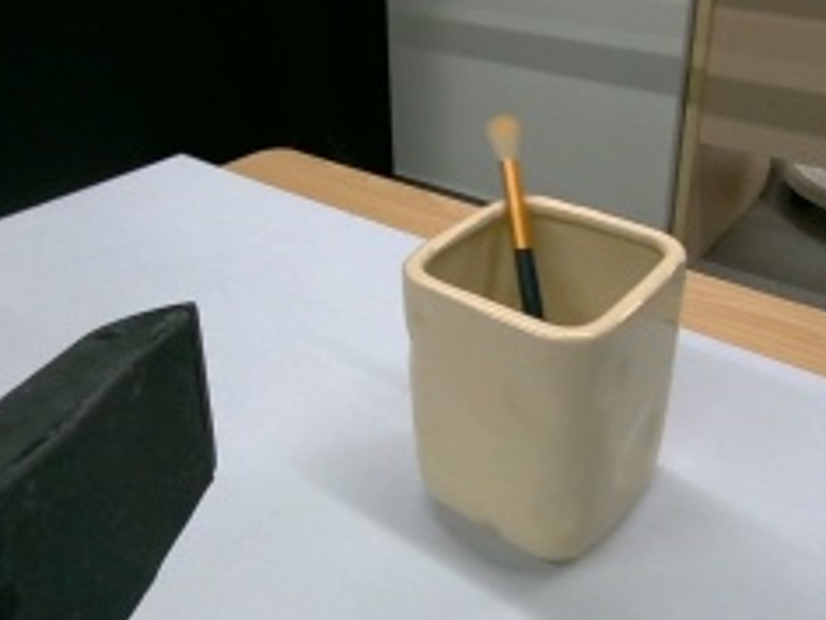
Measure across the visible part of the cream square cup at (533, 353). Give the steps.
Actual size: about 12.7 cm
Edge pixels: (507, 539), (555, 202)
Size in the image = sqrt((555 - 507)^2 + (539 - 202)^2) = 340 px
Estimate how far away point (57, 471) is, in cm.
6.4
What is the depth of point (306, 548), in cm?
28.9
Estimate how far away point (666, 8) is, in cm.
136.4
